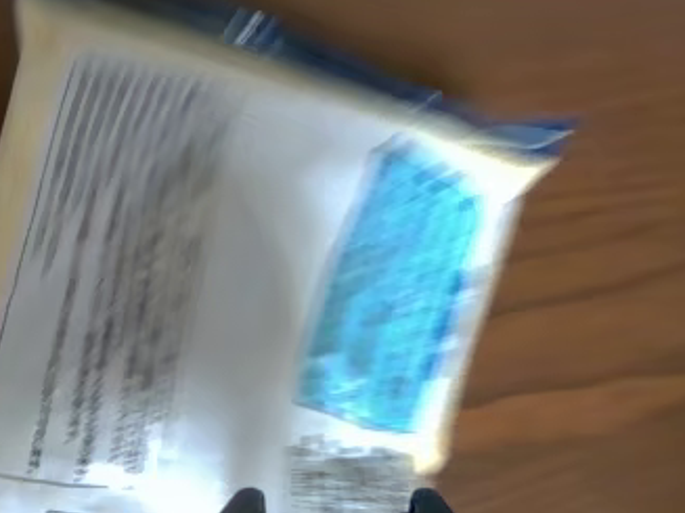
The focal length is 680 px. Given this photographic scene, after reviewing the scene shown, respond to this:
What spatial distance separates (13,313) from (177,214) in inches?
1.69

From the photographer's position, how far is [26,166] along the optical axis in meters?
0.155

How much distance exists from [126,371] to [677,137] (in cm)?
21.3

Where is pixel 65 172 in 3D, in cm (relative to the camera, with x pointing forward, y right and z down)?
(15.7, -6.4, -1.9)

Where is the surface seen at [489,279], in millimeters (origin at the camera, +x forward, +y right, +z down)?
(212, 45, 7)

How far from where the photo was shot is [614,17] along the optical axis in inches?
9.77

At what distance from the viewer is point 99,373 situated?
0.154 metres

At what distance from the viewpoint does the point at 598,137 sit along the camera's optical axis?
0.238 meters

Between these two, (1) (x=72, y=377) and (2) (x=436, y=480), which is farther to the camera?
(2) (x=436, y=480)

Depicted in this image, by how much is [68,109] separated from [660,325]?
204mm

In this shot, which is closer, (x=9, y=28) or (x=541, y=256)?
(x=9, y=28)

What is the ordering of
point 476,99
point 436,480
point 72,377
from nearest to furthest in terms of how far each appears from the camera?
point 72,377, point 436,480, point 476,99

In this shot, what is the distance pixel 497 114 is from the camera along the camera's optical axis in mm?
220

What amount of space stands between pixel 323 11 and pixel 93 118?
0.247ft

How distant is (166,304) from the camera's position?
0.159 meters

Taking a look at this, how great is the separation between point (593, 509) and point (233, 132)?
0.165 m

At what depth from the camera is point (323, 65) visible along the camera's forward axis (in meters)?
0.192

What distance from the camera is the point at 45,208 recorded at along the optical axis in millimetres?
155

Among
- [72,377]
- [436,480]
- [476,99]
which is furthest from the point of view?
[476,99]

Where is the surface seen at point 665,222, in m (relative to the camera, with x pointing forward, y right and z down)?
(0.248, 0.116, -0.012)

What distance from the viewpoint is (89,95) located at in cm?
16.1

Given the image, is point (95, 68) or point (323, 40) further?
point (323, 40)

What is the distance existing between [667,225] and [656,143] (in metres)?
0.030
